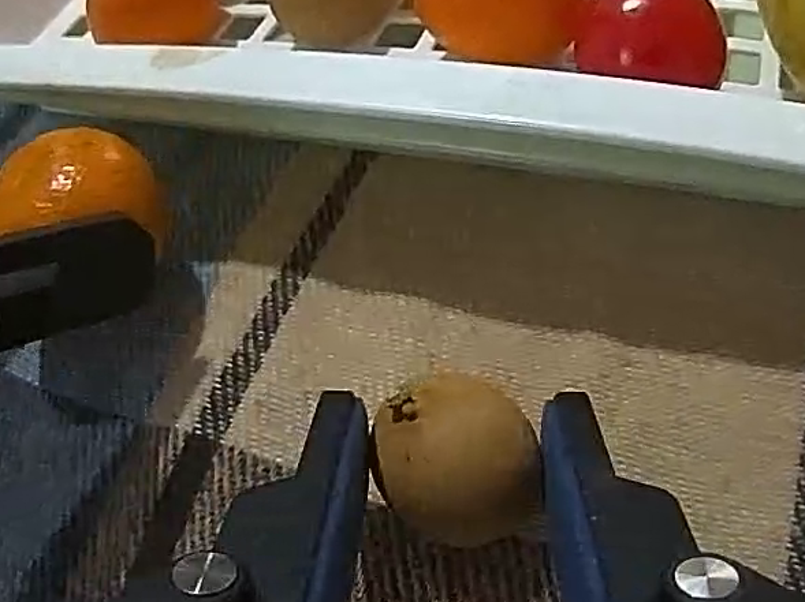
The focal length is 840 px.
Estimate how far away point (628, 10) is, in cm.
14.8
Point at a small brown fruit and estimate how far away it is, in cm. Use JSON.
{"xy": [454, 459], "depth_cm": 11.0}
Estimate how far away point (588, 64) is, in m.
0.152
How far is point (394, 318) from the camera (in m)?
0.155
